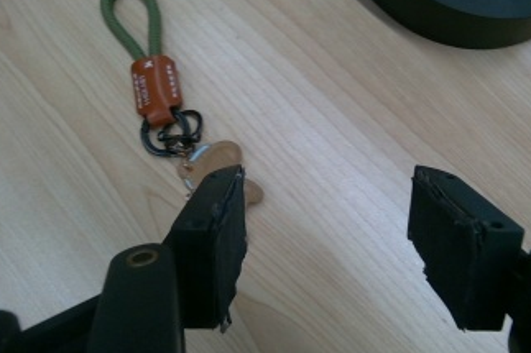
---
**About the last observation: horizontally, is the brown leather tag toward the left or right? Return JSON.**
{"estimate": "left"}

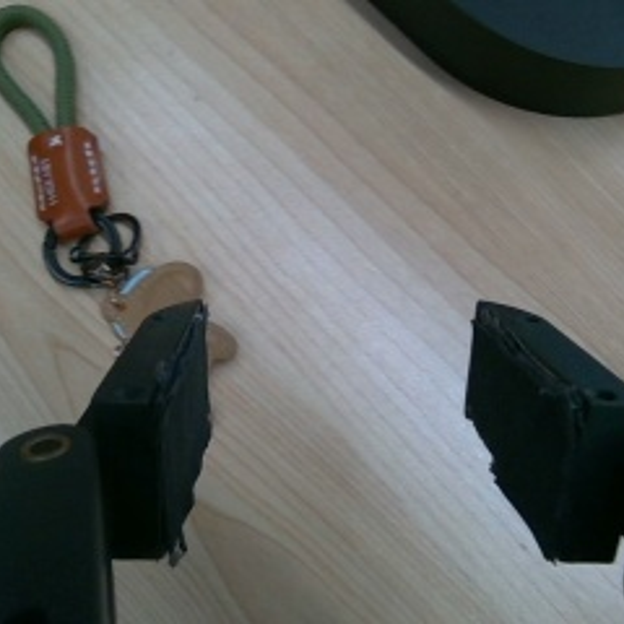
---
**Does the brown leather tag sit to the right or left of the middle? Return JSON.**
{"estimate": "left"}

